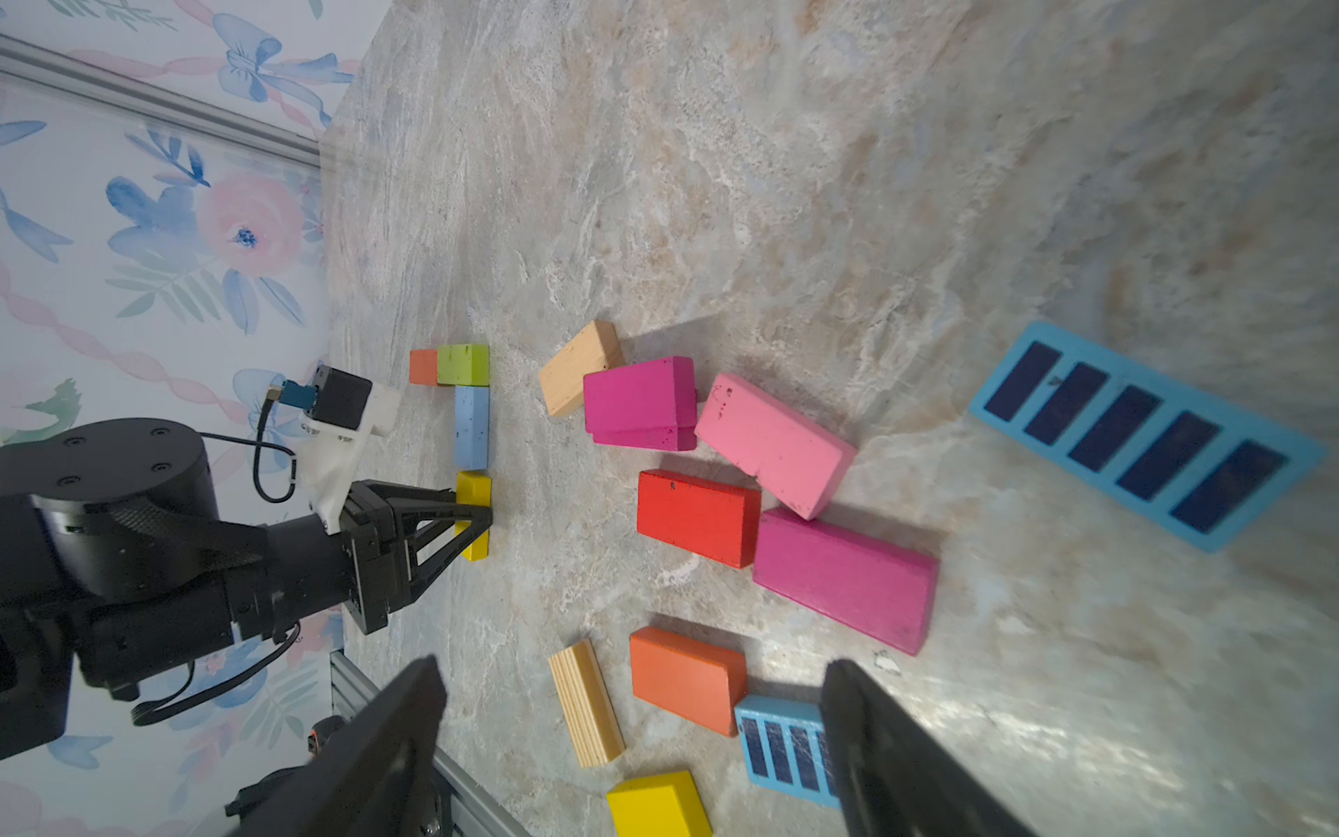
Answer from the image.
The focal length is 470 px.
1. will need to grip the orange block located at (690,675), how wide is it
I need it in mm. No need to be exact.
34 mm
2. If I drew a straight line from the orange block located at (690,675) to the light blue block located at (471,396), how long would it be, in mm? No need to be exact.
243 mm
